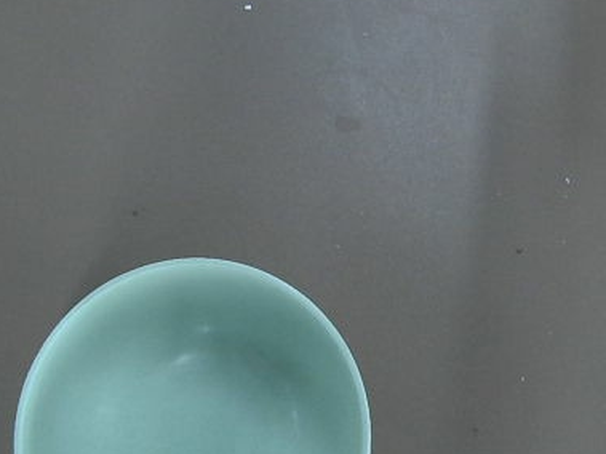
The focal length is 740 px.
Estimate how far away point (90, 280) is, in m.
0.35
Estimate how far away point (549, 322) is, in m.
0.34
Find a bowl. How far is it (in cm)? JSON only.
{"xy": [194, 421], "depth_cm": 33.0}
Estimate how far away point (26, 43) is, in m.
0.38
